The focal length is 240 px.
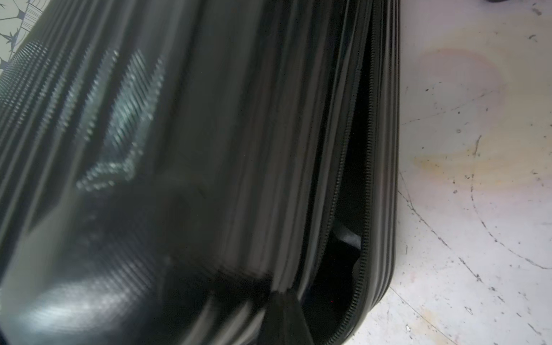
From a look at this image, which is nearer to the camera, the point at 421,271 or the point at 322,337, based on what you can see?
the point at 322,337

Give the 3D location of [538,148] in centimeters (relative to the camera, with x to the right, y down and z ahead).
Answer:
(20.7, -1.8, 18.6)

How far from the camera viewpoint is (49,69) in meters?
0.11

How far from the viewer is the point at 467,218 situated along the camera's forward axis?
205 mm

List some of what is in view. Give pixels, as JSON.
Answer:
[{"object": "open track", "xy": [361, 276]}]

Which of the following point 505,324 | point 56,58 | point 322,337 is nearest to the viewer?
point 56,58

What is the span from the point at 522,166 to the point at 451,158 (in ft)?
0.16

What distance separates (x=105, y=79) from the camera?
8.5cm

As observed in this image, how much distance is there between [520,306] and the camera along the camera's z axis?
17.9 centimetres

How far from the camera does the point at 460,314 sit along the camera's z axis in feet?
0.65

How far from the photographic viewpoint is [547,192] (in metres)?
0.18

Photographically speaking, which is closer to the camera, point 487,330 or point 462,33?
point 487,330

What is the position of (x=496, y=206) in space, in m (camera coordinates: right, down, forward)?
(0.181, 0.026, 0.196)

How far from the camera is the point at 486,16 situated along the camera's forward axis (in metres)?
0.22

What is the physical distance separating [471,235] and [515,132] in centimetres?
8.7

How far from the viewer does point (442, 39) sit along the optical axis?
0.792 ft

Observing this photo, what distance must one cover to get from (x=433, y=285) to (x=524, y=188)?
0.10 meters

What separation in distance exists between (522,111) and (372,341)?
0.23m
